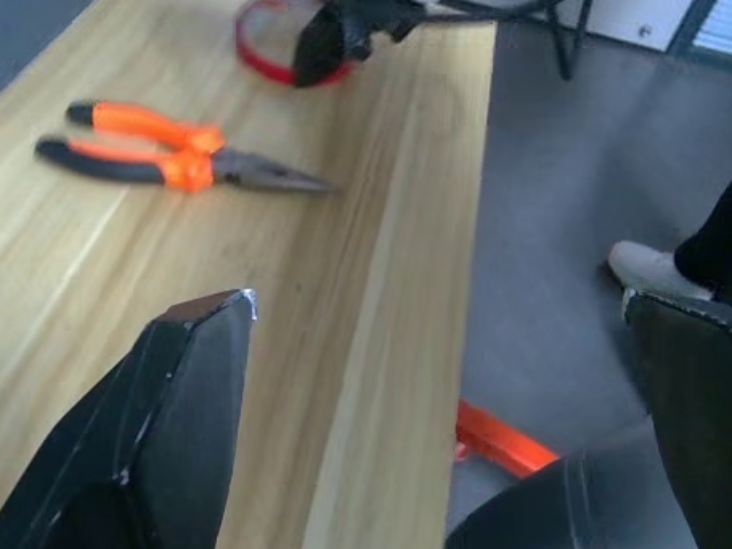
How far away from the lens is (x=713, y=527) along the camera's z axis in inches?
3.02

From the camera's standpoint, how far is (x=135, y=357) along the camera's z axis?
75 mm

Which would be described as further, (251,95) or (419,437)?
(251,95)

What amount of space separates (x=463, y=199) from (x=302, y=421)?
174 mm

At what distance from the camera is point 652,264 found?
1147 millimetres

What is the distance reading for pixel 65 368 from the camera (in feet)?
0.903

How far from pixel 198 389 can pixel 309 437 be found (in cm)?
20.5

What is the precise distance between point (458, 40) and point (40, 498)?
0.498 metres

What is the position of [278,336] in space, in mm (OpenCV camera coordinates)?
(-41, 29, 303)

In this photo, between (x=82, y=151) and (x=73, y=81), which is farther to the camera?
(x=73, y=81)

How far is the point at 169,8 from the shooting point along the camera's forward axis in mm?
465

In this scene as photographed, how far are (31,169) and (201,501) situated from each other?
0.321m

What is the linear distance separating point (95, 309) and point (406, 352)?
0.146 metres

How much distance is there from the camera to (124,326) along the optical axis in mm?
293

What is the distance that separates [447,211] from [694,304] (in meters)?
0.288

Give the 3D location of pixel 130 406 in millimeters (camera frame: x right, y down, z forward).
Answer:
(-25, 14, 68)

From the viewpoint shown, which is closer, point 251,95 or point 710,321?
point 710,321

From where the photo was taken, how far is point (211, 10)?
47.5cm

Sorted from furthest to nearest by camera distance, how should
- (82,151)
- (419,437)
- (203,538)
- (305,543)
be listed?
(82,151) > (419,437) > (305,543) > (203,538)

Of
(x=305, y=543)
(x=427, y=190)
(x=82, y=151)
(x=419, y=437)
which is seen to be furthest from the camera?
(x=427, y=190)

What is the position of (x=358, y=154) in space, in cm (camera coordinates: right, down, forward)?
(-0.4, -7.4, 39.4)

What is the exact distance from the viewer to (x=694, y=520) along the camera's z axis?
3.18 inches

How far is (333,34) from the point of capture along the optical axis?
38.4 centimetres
